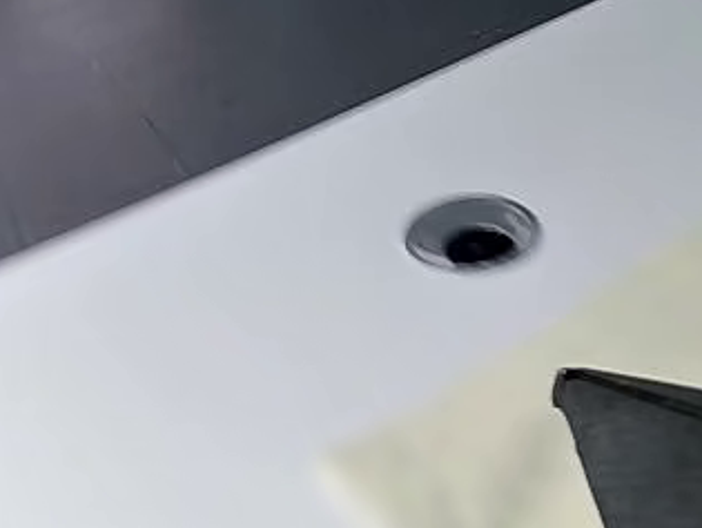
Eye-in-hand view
* **3D dist the spot at column 576, row 433 to the spot at column 457, row 99:** 393 mm
* **the spot at column 108, row 359 → the spot at column 391, row 404 length:** 142 mm
* **the spot at column 108, row 359 camera distance:** 314 mm
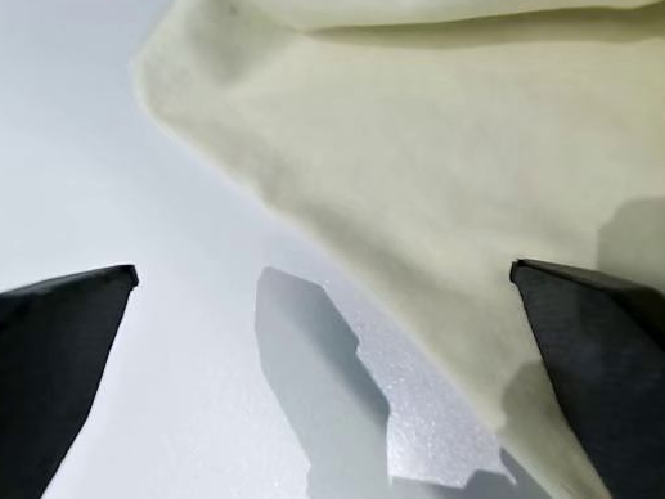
* **3D dist the spot at column 628, row 212 to the spot at column 383, row 476:** 89 mm
* **the spot at column 499, row 265 → the spot at column 335, row 70 length:** 93 mm
* **the spot at column 383, row 476 camera distance:** 95 mm
